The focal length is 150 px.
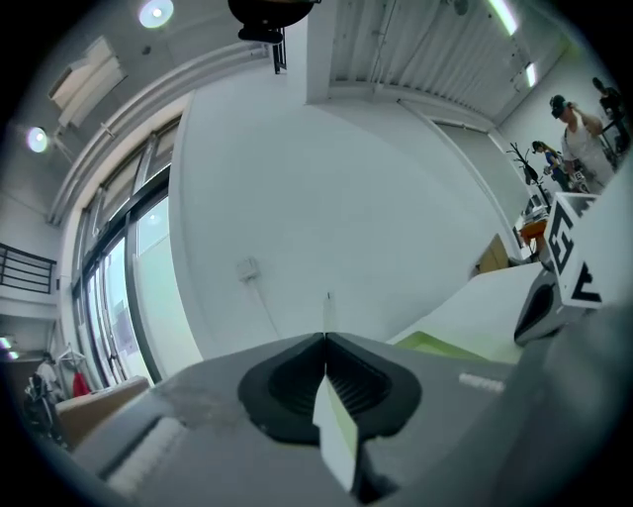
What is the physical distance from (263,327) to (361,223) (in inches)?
24.77

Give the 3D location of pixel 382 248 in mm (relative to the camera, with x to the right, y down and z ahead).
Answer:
(284, -45, 657)

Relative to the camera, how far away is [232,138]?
2.555ft

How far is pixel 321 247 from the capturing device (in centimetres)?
64.2

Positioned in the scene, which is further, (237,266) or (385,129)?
(385,129)

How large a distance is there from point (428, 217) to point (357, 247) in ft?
1.600

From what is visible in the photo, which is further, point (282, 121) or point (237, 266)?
point (282, 121)

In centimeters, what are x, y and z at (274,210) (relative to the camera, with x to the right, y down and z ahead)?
(-21.8, -22.4, 66.8)

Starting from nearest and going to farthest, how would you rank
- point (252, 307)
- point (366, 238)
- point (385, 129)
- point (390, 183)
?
point (252, 307) < point (366, 238) < point (390, 183) < point (385, 129)

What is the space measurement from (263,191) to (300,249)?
1.188ft

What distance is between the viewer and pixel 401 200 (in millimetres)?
730

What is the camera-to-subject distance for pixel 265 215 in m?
0.660

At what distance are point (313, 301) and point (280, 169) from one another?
694 millimetres

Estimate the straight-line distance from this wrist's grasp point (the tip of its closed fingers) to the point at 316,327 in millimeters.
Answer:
508

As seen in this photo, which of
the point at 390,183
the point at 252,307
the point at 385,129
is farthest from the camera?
the point at 385,129

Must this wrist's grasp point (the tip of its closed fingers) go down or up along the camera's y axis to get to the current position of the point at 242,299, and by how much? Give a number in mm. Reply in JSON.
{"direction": "down", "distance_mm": 123}

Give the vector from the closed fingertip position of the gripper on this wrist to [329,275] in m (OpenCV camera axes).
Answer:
(0.031, 0.022, 0.506)

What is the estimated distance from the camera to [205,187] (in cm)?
68.1

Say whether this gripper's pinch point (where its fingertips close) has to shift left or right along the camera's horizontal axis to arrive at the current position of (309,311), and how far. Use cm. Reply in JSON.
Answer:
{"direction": "left", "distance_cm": 5.4}

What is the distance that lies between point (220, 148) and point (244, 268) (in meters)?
0.881

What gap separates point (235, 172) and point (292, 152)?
346mm

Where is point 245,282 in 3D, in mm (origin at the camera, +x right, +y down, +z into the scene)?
(-319, 107, 591)

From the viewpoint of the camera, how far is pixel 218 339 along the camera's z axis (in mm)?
522

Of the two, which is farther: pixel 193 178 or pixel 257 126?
pixel 257 126

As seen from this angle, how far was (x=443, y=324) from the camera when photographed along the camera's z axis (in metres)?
0.379

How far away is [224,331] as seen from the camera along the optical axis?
535 mm

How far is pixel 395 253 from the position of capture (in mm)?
654
